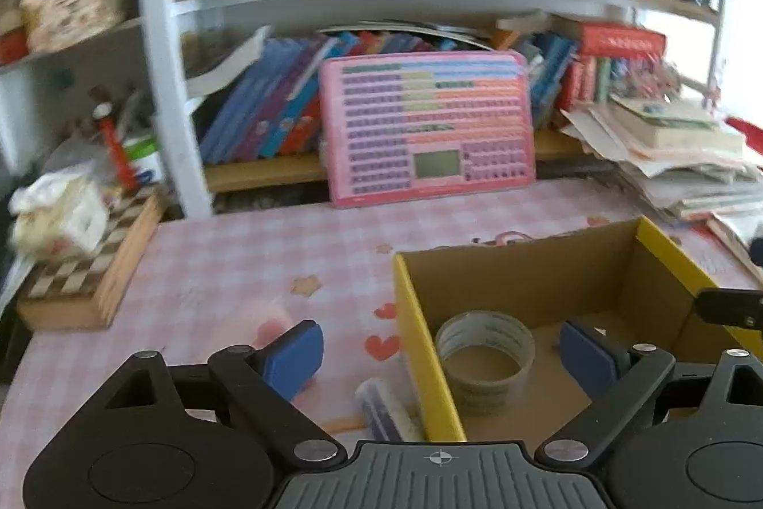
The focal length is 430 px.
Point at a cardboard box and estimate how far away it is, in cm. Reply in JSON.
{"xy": [561, 279], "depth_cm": 38.3}
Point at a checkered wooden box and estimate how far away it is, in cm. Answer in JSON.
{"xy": [87, 279], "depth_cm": 36.6}
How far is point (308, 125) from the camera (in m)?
0.638
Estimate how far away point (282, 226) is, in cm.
56.0
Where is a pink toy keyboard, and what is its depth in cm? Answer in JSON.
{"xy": [426, 127], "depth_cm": 61.6}
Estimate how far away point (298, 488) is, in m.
0.050
